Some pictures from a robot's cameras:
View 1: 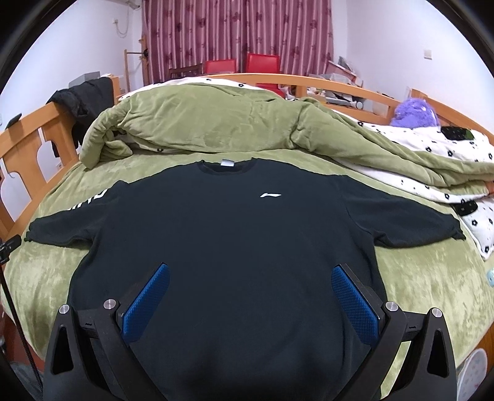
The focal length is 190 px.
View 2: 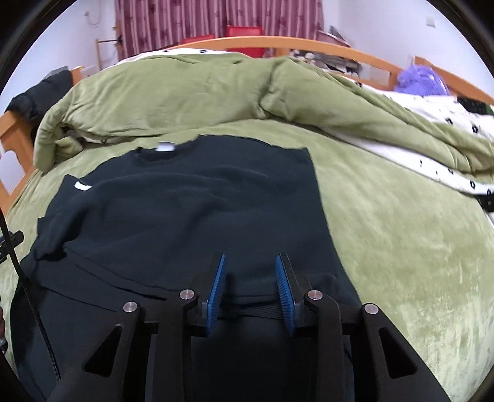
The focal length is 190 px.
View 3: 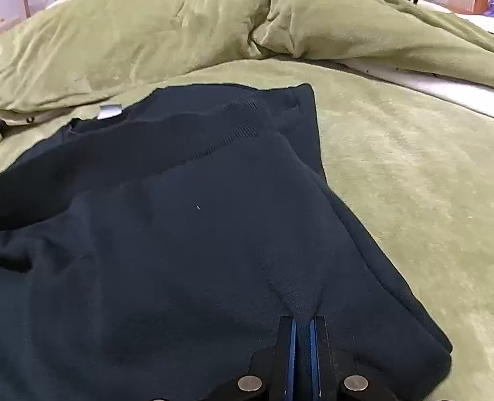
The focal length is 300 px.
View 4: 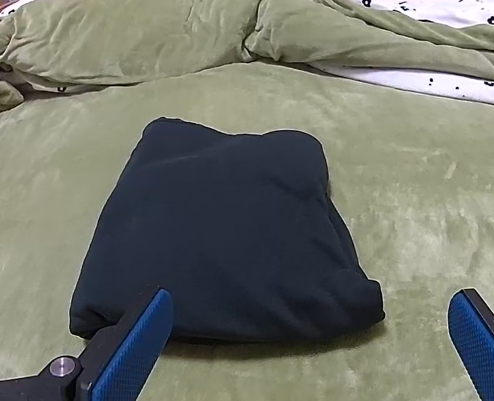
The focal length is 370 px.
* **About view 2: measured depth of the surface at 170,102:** 417 millimeters
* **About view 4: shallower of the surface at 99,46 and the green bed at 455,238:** the green bed at 455,238
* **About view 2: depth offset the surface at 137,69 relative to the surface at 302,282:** 312 millimeters
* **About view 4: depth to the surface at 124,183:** 448 millimeters
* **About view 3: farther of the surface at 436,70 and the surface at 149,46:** the surface at 149,46
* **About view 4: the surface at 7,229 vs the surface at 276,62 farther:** the surface at 276,62
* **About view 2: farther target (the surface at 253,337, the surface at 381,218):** the surface at 381,218
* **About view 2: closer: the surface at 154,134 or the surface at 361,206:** the surface at 361,206
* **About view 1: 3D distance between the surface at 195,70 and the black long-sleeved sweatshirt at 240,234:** 2267 millimeters
